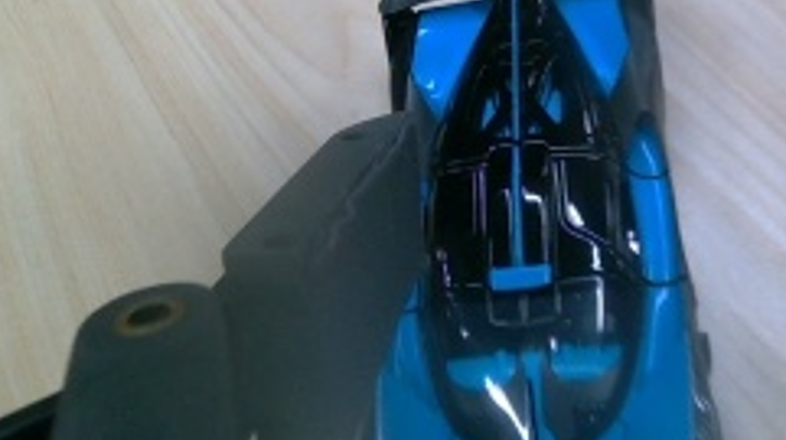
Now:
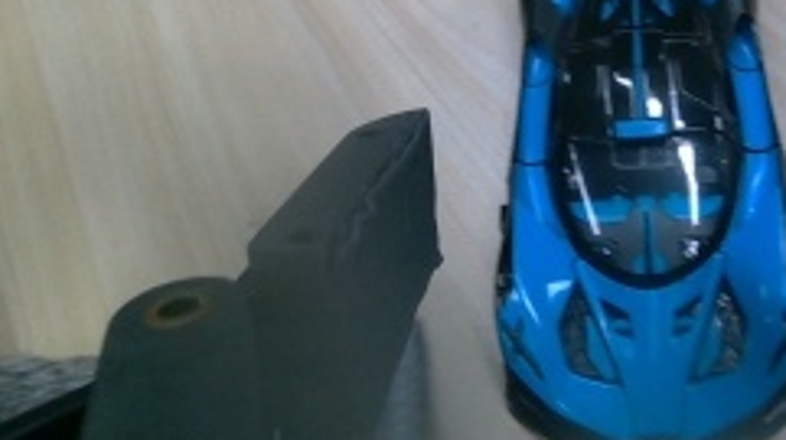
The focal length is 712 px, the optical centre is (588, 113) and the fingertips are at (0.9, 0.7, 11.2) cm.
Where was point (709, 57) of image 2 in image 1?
[602, 169]
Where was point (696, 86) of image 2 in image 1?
[587, 208]
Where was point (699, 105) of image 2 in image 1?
[588, 240]
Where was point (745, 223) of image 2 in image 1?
[647, 380]
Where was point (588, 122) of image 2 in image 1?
[463, 261]
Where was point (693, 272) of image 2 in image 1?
out of view
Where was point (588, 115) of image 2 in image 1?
[463, 253]
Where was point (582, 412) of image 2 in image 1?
out of view
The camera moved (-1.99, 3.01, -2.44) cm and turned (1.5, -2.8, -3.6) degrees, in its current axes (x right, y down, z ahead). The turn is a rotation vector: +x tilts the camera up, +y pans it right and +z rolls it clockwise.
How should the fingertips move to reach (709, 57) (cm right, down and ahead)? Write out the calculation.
Match in image 1: (602, 169)
Lens distortion: small
Corrected for the turn = (602, 169) rotated by (-1.5, 2.8, 3.6) degrees = (633, 190)
Parallax in y = 190 - 57 = 133 px
Pixels from centre = 190 - 113 = 77 px
Depth = (focal length · move down - pixels from centre · move ahead) / parallax = (712 · 3.01 - 77 · (-2.44)) / 133 = (2143.12 - (-187.88)) / 133 = 2331 / 133 = 17.5 cm
Right of the camera = (x - centre x) · depth / focal length = (709 - 588) · 17.5 / 712 = 3.0 cm
Down from the camera = (y - centre y) · depth / focal length = (57 - 113) · 17.5 / 712 = -1.4 cm
Offset = (right, down, depth) - fingertips = (3.0, -1.4, 17.5) - (0.9, 0.7, 11.2) = (2.1, -2.1, 6.3) cm
Between the fingers? no
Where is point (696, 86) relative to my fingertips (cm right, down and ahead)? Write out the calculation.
Match in image 1: (587, 208)
Lens distortion: small
Corrected for the turn = (587, 208) rotated by (-1.5, 2.8, 3.6) degrees = (615, 228)
Parallax in y = 228 - 86 = 142 px
Pixels from centre = 228 - 113 = 115 px
Depth = (focal length · move down - pixels from centre · move ahead) / parallax = (712 · 3.01 - 115 · (-2.44)) / 142 = (2143.12 - (-280.6)) / 142 = 2423.72 / 142 = 17.1 cm
Right of the camera = (x - centre x) · depth / focal length = (696 - 588) · 17.1 / 712 = 2.6 cm
Down from the camera = (y - centre y) · depth / focal length = (86 - 113) · 17.1 / 712 = -0.6 cm
Offset = (right, down, depth) - fingertips = (2.6, -0.6, 17.1) - (0.9, 0.7, 11.2) = (1.7, -1.3, 5.9) cm
Between the fingers? no
